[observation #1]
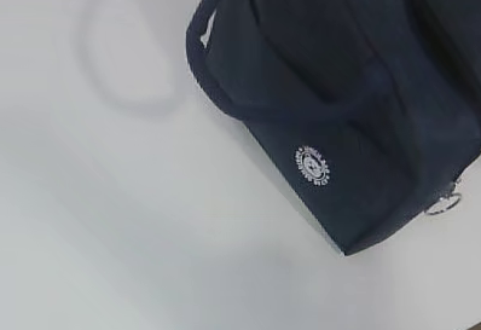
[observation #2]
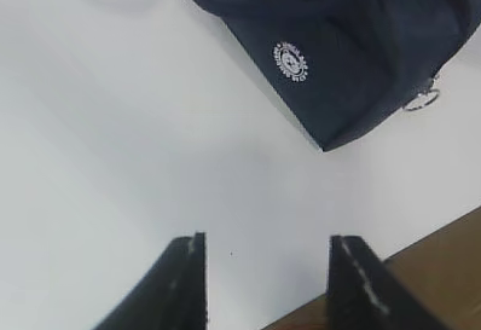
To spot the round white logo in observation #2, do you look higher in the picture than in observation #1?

yes

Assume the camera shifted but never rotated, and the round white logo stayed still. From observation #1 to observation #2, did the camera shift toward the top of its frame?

no

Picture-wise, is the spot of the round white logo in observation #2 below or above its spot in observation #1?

above

